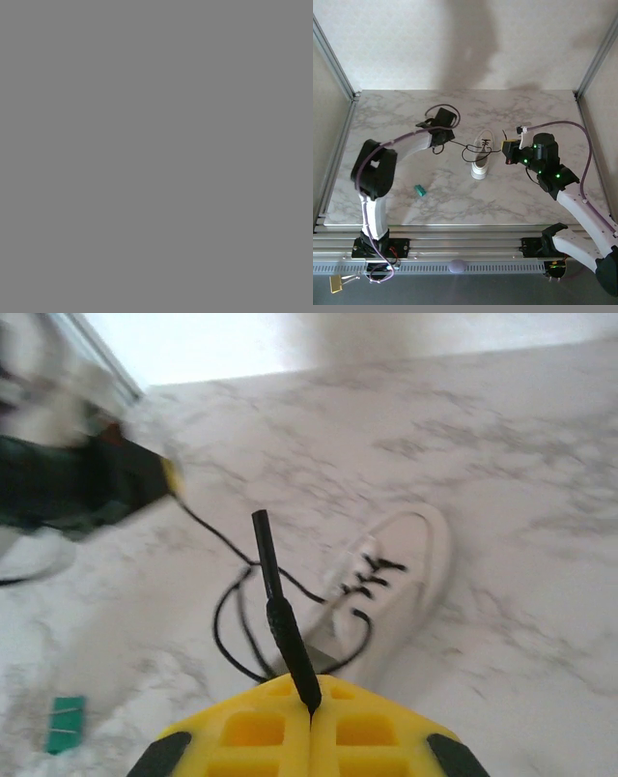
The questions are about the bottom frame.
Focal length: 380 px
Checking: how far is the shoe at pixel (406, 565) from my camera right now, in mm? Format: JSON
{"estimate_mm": 290}

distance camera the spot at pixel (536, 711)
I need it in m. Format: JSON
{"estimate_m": 0.251}

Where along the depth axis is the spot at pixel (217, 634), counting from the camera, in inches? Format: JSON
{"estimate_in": 14.9}

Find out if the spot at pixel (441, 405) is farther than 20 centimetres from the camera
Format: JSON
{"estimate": true}

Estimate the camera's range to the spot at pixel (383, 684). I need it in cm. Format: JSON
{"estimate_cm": 29.6}

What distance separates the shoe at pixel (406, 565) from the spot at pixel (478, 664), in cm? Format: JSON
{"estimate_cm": 9.1}

